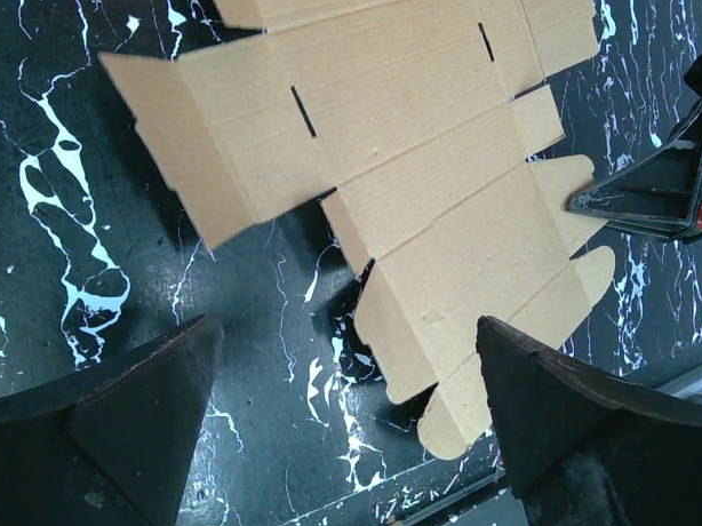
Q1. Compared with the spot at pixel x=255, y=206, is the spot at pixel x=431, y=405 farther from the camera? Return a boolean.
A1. true

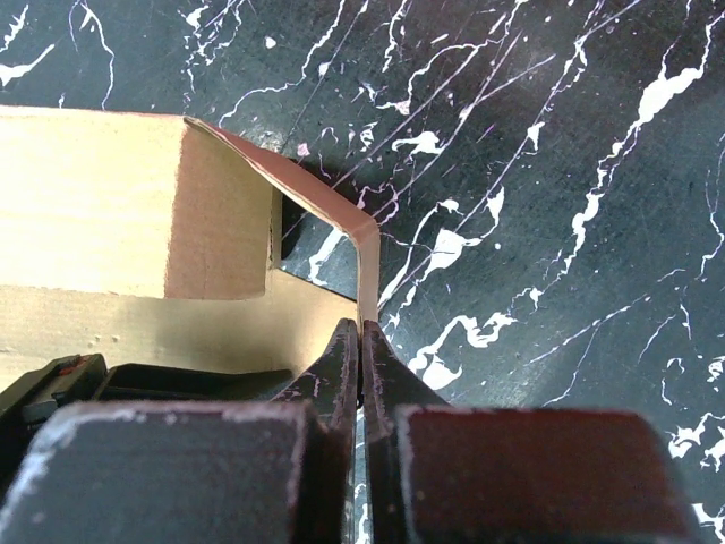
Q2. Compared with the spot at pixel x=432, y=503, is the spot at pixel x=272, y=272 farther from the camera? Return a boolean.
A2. true

